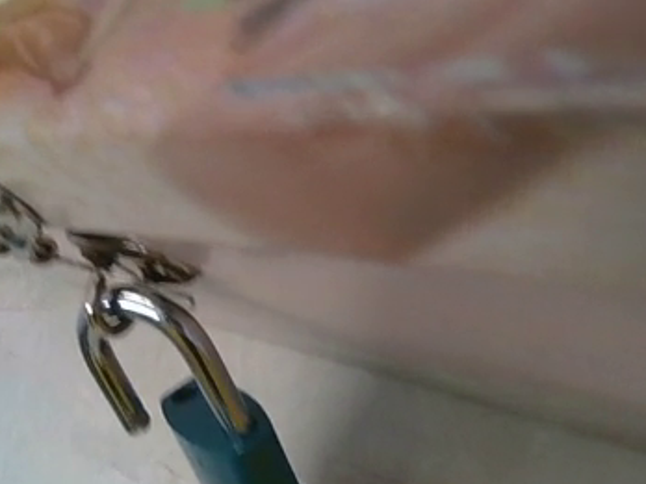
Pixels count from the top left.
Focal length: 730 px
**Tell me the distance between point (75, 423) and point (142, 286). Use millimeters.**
96

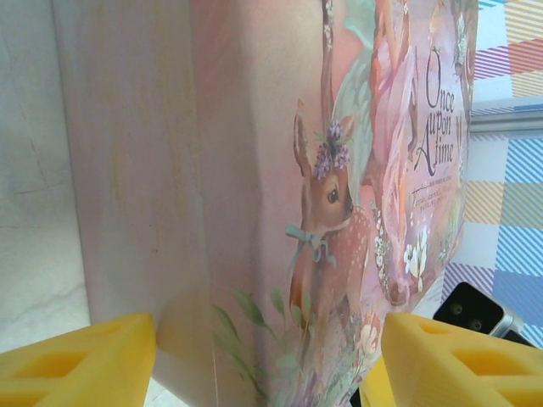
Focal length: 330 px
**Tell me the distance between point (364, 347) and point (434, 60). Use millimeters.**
121

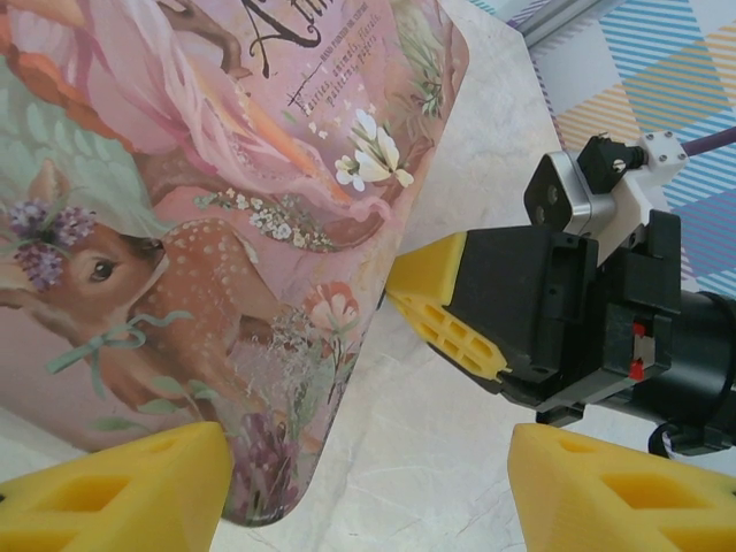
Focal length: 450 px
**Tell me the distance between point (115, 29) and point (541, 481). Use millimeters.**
134

